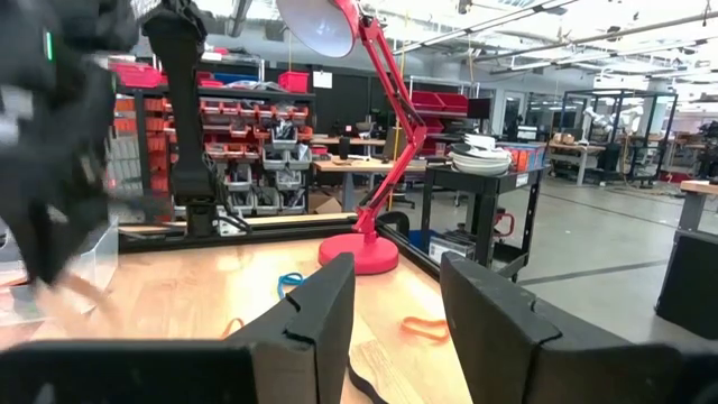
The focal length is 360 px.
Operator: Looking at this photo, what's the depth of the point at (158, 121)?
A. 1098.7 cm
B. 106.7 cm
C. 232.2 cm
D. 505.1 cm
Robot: C
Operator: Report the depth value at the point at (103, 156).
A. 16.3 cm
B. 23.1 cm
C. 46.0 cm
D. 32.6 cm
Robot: D
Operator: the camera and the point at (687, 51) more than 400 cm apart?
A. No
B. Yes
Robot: B
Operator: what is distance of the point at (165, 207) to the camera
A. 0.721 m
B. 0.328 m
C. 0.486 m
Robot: B
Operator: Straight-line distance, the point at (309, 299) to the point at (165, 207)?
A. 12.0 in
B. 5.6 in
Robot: A
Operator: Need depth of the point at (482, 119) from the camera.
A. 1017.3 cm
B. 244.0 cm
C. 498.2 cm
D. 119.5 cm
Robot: C
